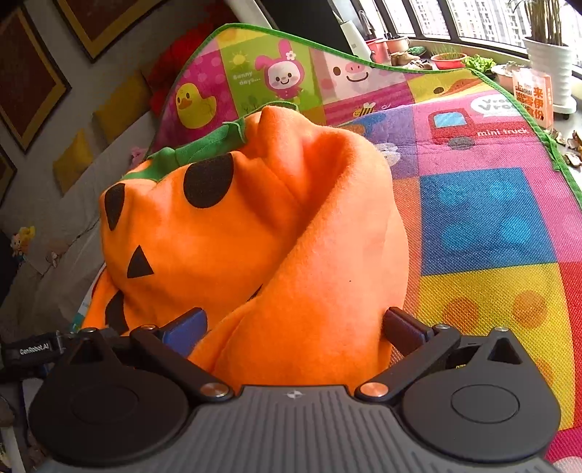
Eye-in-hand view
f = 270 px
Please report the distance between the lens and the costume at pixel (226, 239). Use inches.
7.6 in
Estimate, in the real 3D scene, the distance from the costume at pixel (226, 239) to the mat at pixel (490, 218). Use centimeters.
19.4 cm
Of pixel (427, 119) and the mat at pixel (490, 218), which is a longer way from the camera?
pixel (427, 119)
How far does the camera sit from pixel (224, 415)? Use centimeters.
4.6 cm
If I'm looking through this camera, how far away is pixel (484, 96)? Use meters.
0.265 m
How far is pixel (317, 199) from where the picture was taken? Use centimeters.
18.1 cm
